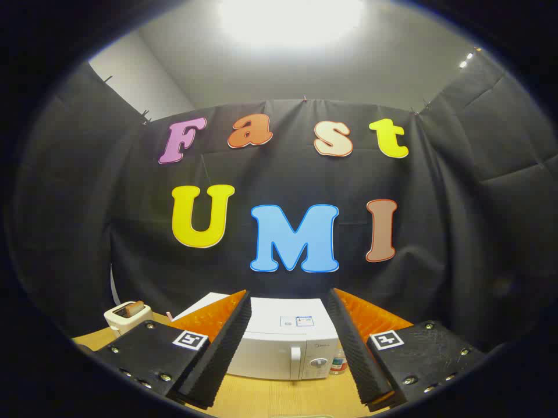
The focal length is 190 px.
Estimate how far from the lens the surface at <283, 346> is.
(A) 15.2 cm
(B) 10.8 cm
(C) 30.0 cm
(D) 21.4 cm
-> C
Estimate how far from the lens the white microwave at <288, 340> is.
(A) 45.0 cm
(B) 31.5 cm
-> B
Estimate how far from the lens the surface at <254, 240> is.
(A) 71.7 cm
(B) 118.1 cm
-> A
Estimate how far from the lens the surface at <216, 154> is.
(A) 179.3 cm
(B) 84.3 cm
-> B
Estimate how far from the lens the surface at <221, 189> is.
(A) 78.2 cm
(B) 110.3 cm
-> A
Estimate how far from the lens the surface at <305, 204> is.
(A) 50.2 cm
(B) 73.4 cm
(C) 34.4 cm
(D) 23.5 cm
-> B
